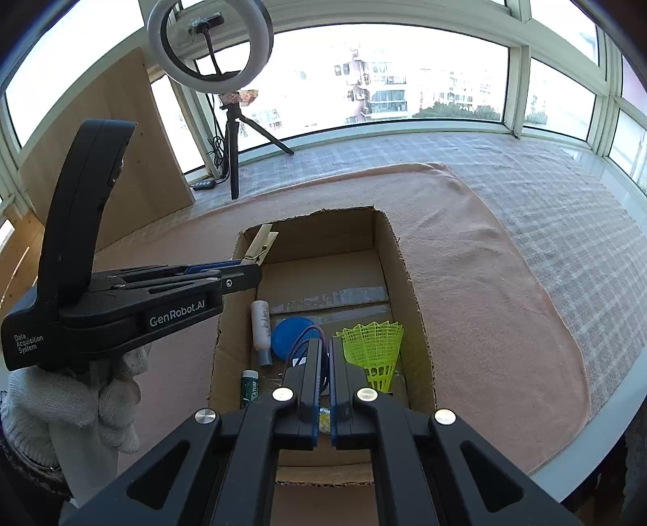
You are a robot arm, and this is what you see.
Given the surface at column 366, row 440 and the surface at column 306, row 277, the farther one from the lens is the surface at column 306, row 277.
Relative to the camera, the surface at column 140, row 220 sits at a depth of 46.9 cm.
Measured in 3D, the distance from the surface at column 503, row 329 to the surface at column 191, row 126 is 65.7 cm.
For the surface at column 191, row 126 versus the surface at column 340, row 387, the deeper object is the surface at column 191, row 126.
Relative to the camera, the surface at column 213, row 246 sits at a depth of 37.1 cm.
